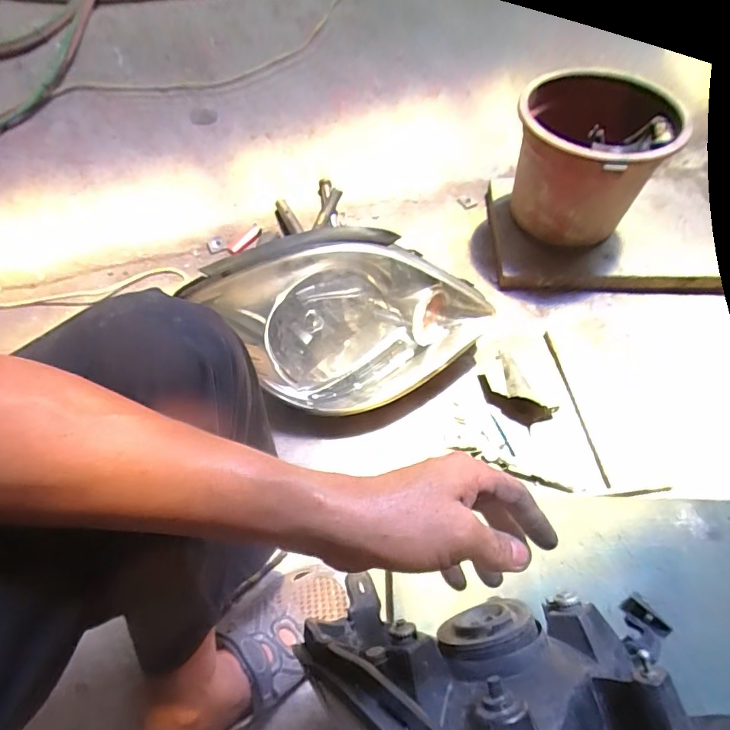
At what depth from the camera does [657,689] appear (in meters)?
0.338

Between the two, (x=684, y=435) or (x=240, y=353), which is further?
(x=684, y=435)

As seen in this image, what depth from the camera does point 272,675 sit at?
19.96 inches

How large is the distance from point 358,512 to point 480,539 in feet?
0.218

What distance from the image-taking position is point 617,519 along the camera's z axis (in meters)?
0.629

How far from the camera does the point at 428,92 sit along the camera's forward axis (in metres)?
1.208

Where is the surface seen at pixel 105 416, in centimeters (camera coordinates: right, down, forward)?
(-13.4, 2.7, 24.6)

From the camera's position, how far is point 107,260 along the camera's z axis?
91.4 cm

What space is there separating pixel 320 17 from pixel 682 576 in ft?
4.853

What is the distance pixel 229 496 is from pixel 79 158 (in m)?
0.990

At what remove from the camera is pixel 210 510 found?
0.795 feet

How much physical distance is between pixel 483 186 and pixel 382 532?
0.999 meters

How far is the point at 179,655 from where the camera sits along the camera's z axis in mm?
423

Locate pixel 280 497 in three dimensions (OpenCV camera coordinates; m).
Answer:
(-0.044, 0.068, 0.245)

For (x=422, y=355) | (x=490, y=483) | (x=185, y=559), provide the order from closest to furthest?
(x=490, y=483)
(x=185, y=559)
(x=422, y=355)

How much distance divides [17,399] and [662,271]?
987 mm

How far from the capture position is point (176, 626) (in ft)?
1.287

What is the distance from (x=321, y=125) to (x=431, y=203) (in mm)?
313

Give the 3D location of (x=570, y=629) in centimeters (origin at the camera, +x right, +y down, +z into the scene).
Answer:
(18.1, 23.3, 41.9)

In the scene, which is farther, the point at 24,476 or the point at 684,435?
the point at 684,435

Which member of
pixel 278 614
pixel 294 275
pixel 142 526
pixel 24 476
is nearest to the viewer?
pixel 24 476

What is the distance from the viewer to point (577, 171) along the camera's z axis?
76.9 cm

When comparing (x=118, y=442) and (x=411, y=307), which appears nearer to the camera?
(x=118, y=442)
